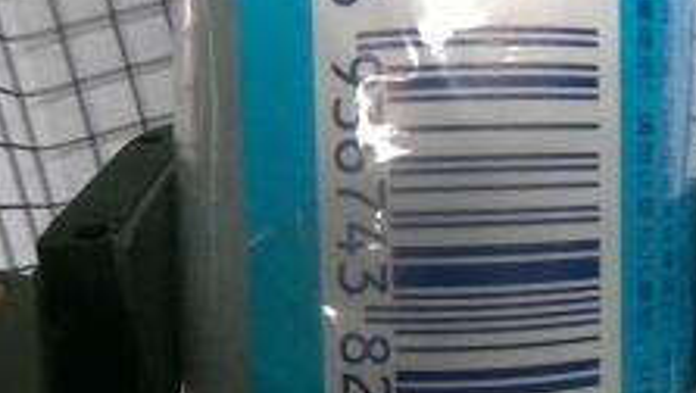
the white barcode label at (466, 247) / the surface at (497, 54) distance:
1.9 cm
3D distance between the surface at (148, 313) and the surface at (585, 235):
5.1 cm
the white barcode label at (466, 247) observed depth:
6.6 cm
nearer of the surface at (497, 54) and the surface at (170, 332):
the surface at (497, 54)
distance from camera to the surface at (148, 313):
8.1 cm
the surface at (603, 60) depth estimate:
6.8 cm
the surface at (235, 244) camera depth:
7.3 cm
